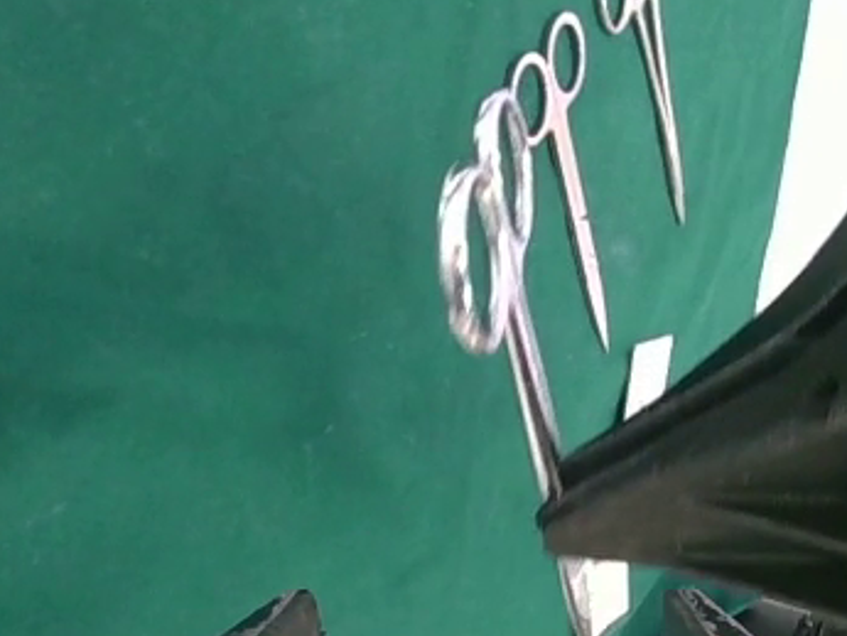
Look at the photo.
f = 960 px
Looking at the fingertips, which is closer: the cloth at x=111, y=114 or the scissors at x=634, y=3?
Answer:
the cloth
